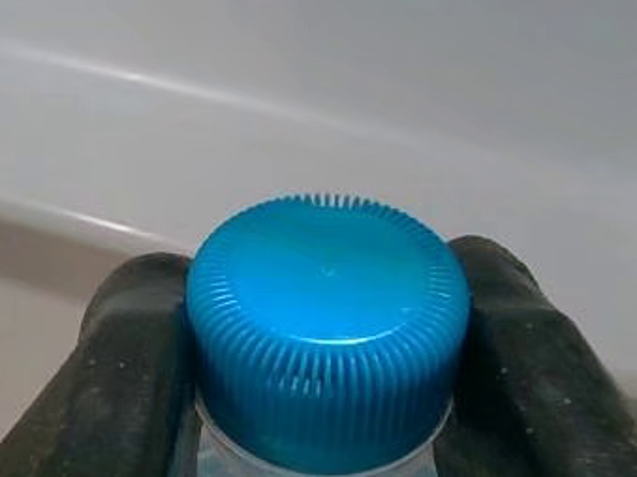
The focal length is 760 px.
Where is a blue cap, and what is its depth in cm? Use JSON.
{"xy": [327, 303], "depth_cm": 7.7}
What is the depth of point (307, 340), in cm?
7.3
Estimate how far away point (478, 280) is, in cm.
8.3
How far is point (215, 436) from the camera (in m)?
0.081
